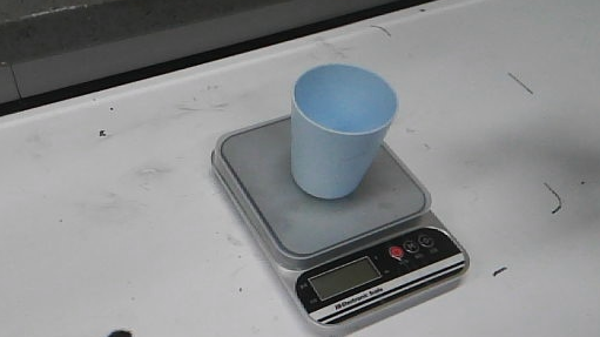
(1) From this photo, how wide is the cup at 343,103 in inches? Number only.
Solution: 2.7
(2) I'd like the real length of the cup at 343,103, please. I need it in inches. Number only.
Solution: 3.9
